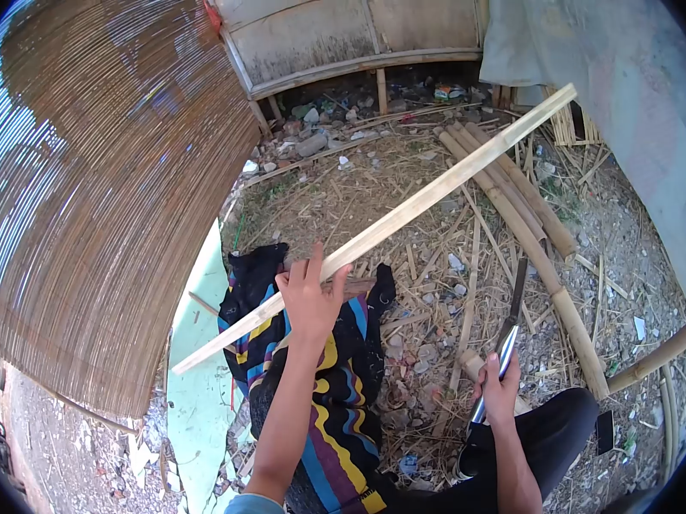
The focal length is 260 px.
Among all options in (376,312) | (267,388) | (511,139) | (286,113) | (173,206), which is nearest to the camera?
(511,139)

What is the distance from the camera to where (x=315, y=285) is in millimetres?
340

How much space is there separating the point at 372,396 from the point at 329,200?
99.3 centimetres

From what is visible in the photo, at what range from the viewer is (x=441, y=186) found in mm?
332

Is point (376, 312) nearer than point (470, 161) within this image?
No

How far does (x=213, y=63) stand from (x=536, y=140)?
431.9cm

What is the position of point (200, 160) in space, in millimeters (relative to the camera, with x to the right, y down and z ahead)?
(-761, -508, 1189)

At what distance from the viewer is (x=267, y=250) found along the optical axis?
4.172 feet

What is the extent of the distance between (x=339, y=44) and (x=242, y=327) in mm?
1761

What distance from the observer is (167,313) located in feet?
3.574

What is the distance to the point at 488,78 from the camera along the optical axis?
4.195 feet

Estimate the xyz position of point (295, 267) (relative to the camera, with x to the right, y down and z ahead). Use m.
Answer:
(-0.070, 0.015, 0.379)

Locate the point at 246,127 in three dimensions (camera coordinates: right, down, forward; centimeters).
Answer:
(-65.7, -87.5, 155.0)

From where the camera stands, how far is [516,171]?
1084 millimetres

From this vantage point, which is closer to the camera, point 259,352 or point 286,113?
point 259,352

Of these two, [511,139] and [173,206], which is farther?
[173,206]

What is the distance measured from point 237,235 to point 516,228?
1.426 metres

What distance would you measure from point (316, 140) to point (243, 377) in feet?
5.135

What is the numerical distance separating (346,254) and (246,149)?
1561 mm

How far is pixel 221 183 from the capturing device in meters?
1.427

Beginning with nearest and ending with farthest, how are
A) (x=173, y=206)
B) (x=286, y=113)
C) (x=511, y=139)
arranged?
(x=511, y=139)
(x=173, y=206)
(x=286, y=113)

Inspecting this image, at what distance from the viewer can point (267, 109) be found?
2.053 m

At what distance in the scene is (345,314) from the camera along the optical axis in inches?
36.62
